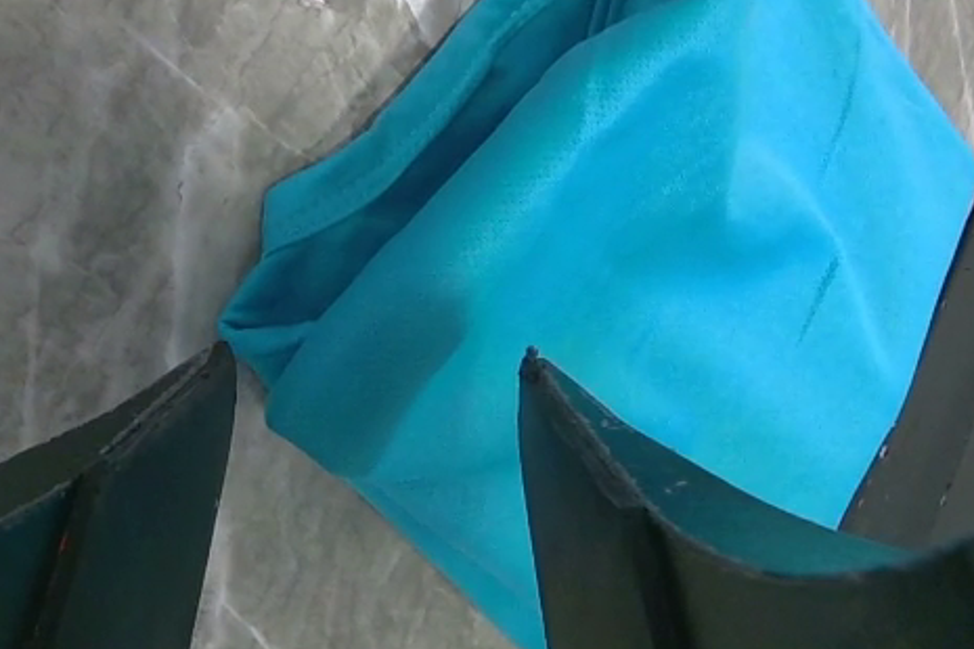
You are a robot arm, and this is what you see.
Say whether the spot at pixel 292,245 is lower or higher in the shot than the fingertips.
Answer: Higher
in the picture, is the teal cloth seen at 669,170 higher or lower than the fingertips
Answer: Higher
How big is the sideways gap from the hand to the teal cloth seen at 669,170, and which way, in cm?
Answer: Right by 6.6 centimeters
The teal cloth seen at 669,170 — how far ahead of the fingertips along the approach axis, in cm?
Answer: About 5.9 centimeters
